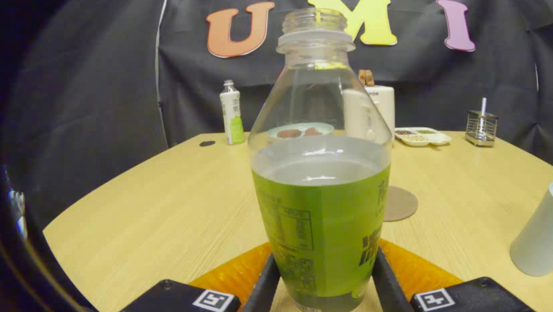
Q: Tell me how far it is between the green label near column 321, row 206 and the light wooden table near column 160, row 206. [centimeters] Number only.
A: 32
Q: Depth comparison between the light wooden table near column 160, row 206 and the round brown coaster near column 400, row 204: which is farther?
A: light wooden table
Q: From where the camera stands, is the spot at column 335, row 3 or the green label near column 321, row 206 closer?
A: green label near column 321, row 206
